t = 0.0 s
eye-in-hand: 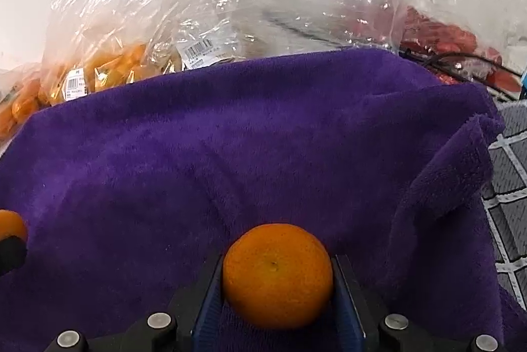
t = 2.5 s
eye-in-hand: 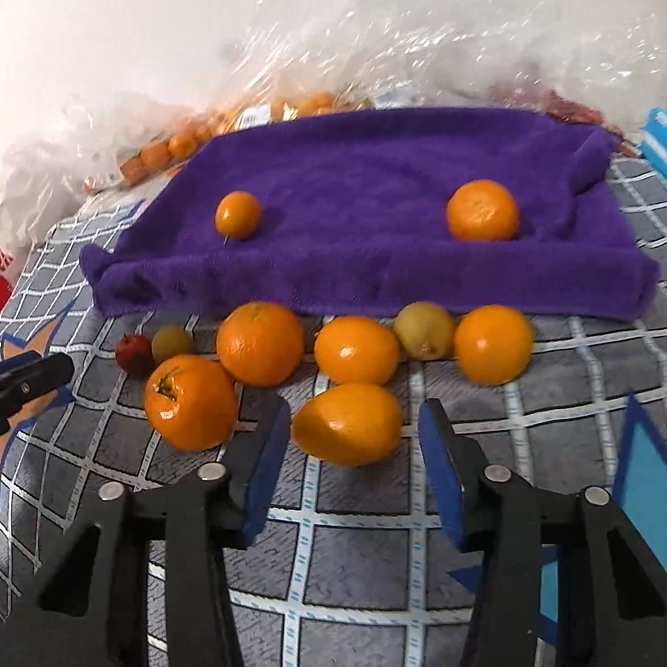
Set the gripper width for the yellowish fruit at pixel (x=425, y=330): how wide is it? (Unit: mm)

About 26 mm across.

